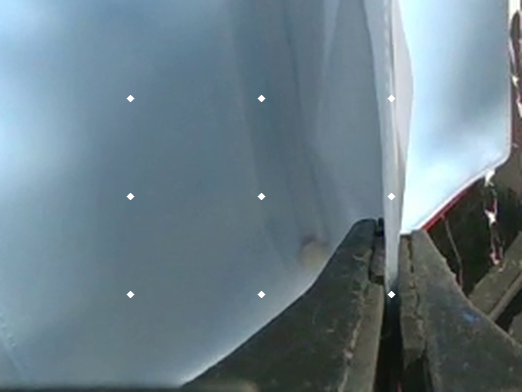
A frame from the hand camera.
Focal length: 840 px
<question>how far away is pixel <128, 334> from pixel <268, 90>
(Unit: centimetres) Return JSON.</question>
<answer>{"value_cm": 4.7}</answer>
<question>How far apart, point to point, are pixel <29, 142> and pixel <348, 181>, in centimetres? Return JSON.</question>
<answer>{"value_cm": 5.8}</answer>
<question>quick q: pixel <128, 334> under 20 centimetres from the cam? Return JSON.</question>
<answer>{"value": true}</answer>
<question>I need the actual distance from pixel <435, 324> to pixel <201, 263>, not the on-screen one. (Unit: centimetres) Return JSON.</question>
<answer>{"value_cm": 6.2}</answer>
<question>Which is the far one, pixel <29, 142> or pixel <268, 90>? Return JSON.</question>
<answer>{"value": "pixel <268, 90>"}</answer>
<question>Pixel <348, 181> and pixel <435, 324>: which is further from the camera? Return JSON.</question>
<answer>{"value": "pixel <348, 181>"}</answer>
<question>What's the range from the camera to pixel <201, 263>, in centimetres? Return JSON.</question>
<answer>{"value_cm": 15.0}</answer>
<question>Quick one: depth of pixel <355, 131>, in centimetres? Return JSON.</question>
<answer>{"value_cm": 15.1}</answer>
